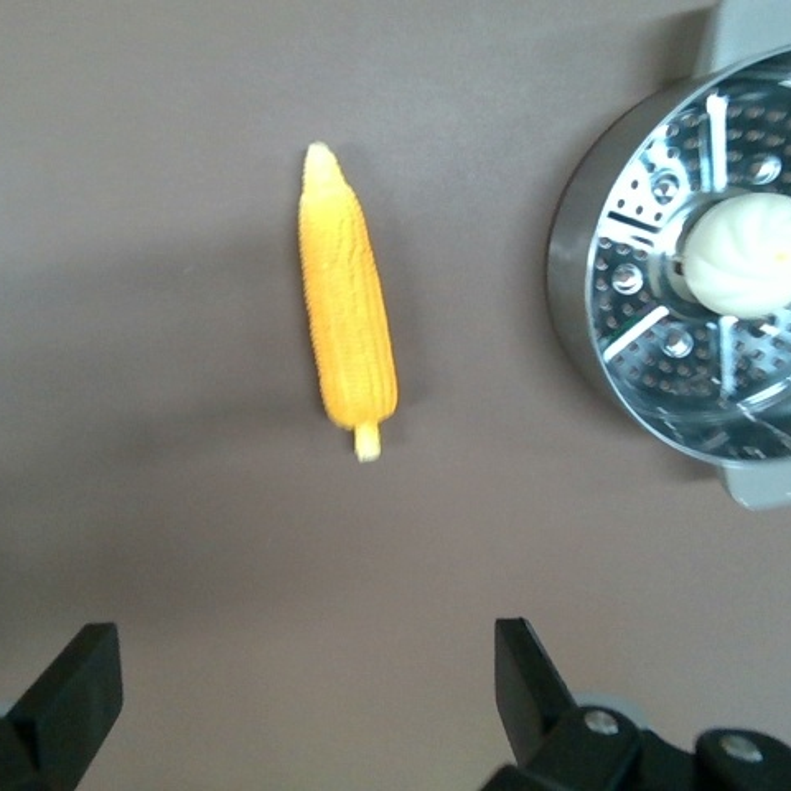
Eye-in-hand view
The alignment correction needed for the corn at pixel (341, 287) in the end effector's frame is 0.7 centimeters to the right and 10.1 centimeters up.
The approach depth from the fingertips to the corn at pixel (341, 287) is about 25.8 centimeters.
